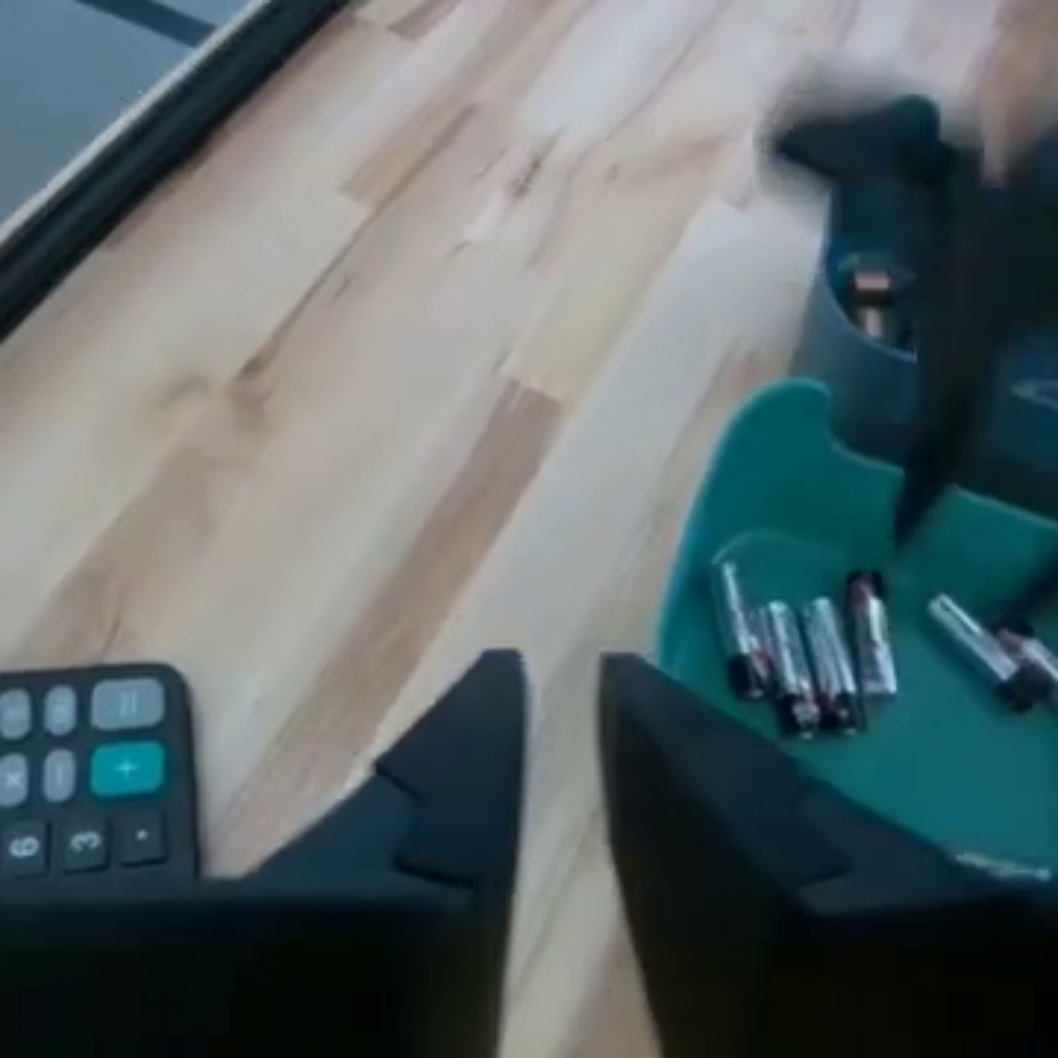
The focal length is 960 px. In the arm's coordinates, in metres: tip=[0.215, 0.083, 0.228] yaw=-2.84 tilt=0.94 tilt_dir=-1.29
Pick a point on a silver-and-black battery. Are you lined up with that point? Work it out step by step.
Silver-and-black battery: pixel (742, 642)
Going straight down, the gripper lands at: (497, 994)
Offset right in the image ~ 0.088 m
Offset up in the image ~ 0.112 m
Image right, in the arm's axes = (cos(yaw), sin(yaw)) = (cos(-2.84), sin(-2.84)) = (-0.955, -0.297)
Image up, in the arm's axes = (-sin(yaw), cos(yaw)) = (0.297, -0.955)
Move = offset right * image right + offset up * image up = 0.088 * (-0.955, -0.297) + 0.112 * (0.297, -0.955) = (-0.051, -0.133) m
Target = tip + move = (0.215, 0.083) + (-0.051, -0.133) = (0.164, -0.050) m
Distance to move = sqrt((-0.051)**2 + (-0.133)**2) = 0.142 m
Lined up (within 0.02 m)? 0.142 >= 0.02, so no
